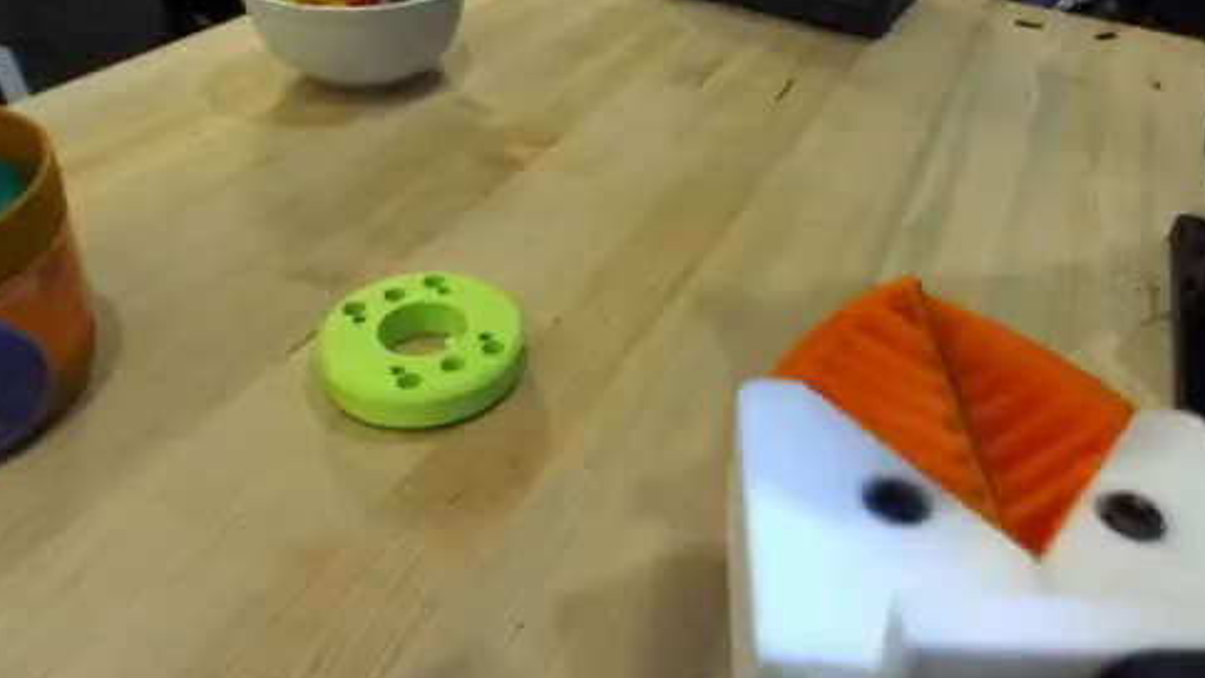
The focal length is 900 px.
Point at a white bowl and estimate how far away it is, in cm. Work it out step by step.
Location: (351, 45)
Opposite edges: (247, 11), (460, 11)
Span in pixels = 460 − 247 = 213 px
Physical span ≈ 13.2 cm
Distance from the camera = focal length × physical span / span in pixels = 900 × 13.2 / 213 = 55.8 cm
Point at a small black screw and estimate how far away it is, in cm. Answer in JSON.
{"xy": [1126, 510], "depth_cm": 11.6}
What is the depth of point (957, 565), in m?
0.11
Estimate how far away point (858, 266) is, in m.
0.51
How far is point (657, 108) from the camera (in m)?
0.65
